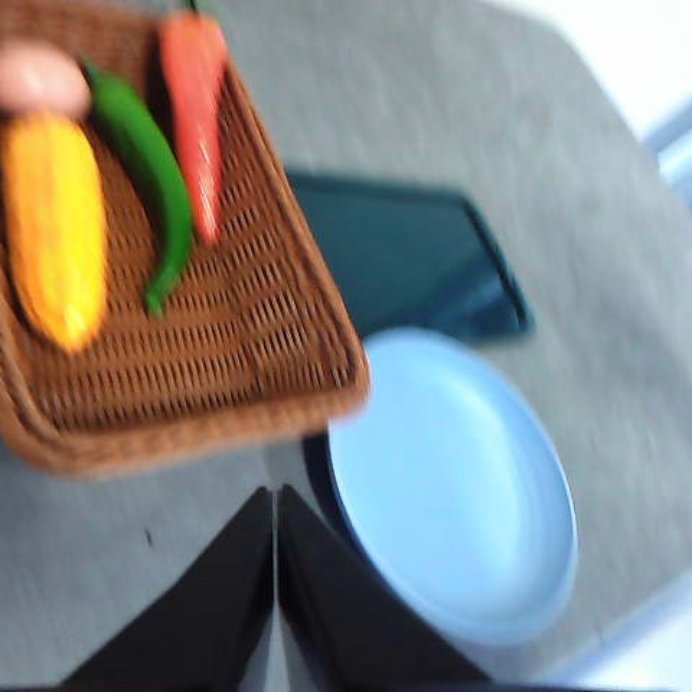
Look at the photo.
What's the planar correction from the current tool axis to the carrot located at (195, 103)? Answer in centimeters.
left: 5.1, then up: 7.0
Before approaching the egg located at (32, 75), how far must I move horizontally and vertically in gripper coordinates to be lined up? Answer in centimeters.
left: 13.7, then up: 8.4
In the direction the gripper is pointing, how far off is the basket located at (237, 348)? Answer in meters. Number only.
0.263
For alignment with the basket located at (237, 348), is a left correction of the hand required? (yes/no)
Yes
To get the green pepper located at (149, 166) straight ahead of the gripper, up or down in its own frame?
up
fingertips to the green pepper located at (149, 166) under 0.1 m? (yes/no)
No
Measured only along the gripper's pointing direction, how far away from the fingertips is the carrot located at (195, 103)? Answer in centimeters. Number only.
33.0
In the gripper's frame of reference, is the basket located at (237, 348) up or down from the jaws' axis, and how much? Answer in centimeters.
down: 6.8
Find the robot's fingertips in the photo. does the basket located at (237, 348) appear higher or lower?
Higher
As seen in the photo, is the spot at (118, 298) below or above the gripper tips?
Above
